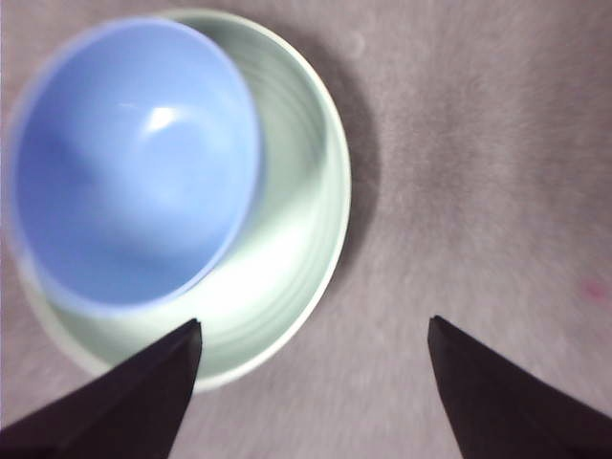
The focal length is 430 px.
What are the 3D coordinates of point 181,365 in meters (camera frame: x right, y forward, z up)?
(-0.033, 0.106, -0.034)

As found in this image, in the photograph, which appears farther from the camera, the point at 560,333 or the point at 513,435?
the point at 560,333

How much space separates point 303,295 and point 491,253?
0.304 feet

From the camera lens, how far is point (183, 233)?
0.817ft

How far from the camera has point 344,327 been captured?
0.728ft

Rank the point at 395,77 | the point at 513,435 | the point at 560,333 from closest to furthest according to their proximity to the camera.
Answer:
the point at 513,435
the point at 560,333
the point at 395,77

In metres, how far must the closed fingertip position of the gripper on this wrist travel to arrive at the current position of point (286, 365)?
0.12

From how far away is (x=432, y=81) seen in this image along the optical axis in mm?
217

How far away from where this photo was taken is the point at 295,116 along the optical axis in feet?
0.76

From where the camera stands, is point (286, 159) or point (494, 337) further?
point (286, 159)

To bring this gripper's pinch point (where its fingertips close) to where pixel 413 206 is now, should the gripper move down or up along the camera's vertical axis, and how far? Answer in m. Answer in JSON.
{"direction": "up", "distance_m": 0.041}

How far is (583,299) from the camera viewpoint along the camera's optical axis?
0.637 ft

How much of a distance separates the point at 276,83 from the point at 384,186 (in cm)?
8.3

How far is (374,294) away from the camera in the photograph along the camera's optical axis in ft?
0.72

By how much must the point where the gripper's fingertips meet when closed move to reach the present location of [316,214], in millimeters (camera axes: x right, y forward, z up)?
(1, 100, 37)

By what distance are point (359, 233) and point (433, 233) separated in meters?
0.04

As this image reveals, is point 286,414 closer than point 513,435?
No

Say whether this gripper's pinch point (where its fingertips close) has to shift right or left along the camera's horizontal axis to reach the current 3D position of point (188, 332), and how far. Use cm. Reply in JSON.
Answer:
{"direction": "left", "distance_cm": 3.3}

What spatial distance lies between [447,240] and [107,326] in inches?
7.76

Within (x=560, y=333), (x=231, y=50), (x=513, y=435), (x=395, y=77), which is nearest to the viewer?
(x=513, y=435)

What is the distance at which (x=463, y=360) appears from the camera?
0.318 feet

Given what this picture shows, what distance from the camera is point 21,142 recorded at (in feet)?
0.74

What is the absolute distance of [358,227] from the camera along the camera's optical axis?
223 mm

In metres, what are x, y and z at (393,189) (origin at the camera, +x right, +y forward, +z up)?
(0.041, 0.219, 0.020)

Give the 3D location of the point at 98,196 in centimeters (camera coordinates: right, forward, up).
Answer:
(-12.5, 25.1, 1.8)

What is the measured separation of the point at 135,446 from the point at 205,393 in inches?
6.38

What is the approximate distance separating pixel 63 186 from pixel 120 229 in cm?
3.7
